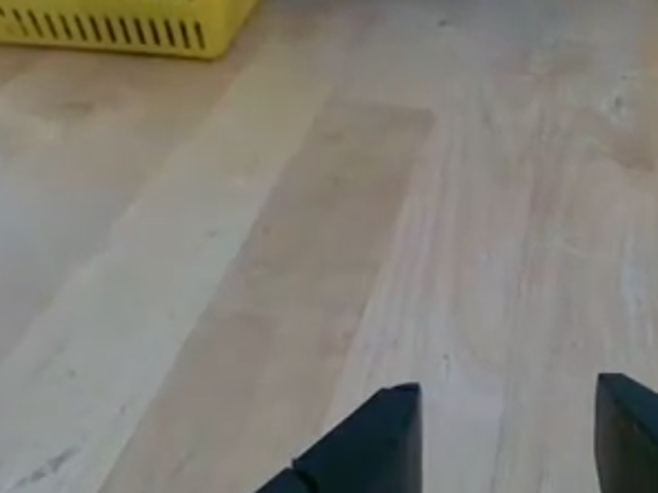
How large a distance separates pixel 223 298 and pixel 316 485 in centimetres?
16.4

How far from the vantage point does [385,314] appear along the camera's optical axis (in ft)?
0.73

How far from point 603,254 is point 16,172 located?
0.22 metres

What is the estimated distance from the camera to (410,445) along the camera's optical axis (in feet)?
0.27

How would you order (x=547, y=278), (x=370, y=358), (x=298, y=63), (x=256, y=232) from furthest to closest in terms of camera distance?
(x=298, y=63) → (x=256, y=232) → (x=547, y=278) → (x=370, y=358)

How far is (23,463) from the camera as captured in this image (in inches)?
7.46

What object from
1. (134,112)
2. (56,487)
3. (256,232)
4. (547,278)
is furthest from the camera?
(134,112)

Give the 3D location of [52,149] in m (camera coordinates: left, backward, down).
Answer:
(0.107, -0.303, -0.038)

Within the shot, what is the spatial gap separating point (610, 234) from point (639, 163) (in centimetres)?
5.0

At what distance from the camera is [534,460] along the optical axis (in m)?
0.18

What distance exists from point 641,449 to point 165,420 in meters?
0.14

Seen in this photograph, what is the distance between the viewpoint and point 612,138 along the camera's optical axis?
29.1 centimetres

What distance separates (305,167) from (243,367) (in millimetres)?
101

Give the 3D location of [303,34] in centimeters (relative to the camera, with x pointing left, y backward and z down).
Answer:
(1.1, -37.6, -10.7)

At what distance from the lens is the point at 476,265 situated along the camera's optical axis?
23.5 cm

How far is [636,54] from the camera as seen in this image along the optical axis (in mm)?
348

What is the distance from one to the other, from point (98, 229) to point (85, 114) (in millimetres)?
82

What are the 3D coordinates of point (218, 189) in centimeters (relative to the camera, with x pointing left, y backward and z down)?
(3.9, -27.6, -2.1)

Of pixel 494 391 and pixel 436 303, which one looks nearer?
pixel 494 391

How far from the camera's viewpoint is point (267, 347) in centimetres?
21.4

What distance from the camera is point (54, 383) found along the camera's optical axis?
20.9 centimetres

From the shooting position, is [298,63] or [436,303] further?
[298,63]
